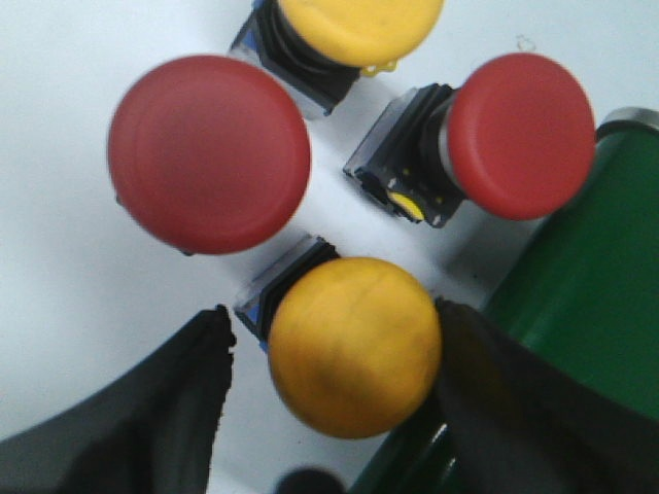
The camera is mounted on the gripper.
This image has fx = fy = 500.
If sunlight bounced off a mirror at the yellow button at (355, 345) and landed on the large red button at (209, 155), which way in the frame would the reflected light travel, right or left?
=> left
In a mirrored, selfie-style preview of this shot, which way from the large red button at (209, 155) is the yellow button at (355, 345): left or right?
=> left
